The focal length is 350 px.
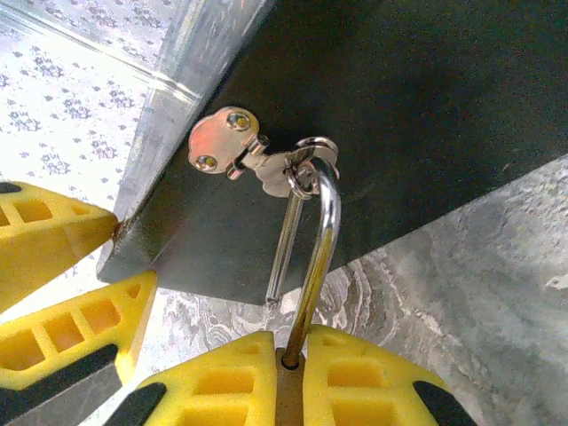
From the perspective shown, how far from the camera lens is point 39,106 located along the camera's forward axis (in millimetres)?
589

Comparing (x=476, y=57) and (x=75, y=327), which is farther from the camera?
(x=75, y=327)

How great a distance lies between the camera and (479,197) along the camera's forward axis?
0.106 meters

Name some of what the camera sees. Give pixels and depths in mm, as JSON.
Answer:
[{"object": "shackle", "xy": [321, 231], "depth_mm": 72}, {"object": "padlock", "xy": [288, 386], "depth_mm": 76}, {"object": "hasp", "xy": [226, 146], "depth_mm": 77}]

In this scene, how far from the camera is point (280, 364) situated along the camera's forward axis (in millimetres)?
83

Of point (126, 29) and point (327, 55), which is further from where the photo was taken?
point (126, 29)

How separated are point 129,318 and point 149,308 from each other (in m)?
0.012

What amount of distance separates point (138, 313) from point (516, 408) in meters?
0.111

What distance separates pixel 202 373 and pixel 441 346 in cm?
7.2

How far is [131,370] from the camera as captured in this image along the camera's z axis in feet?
0.385

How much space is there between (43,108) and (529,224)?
71.8 cm

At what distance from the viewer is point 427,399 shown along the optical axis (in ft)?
0.190

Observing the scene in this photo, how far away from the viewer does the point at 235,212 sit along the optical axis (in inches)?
4.13

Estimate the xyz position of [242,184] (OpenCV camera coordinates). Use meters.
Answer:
(-0.011, -0.008, 0.092)

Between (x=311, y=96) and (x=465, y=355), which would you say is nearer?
(x=311, y=96)

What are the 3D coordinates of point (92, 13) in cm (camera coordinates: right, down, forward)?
(-33.4, -34.7, 59.5)

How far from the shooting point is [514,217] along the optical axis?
96mm

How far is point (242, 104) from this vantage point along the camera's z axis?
0.228 ft
